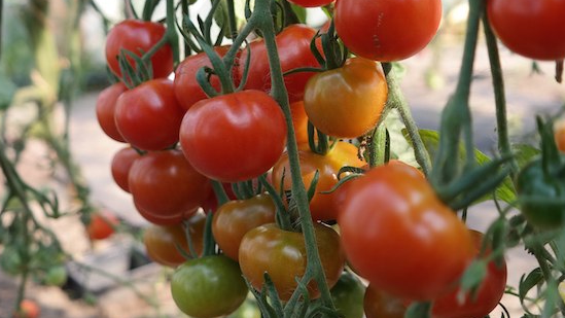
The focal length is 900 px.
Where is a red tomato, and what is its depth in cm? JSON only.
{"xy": [402, 234], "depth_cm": 27.0}
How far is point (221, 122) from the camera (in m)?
0.391
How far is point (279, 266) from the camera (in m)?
0.405
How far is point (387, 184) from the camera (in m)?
0.277
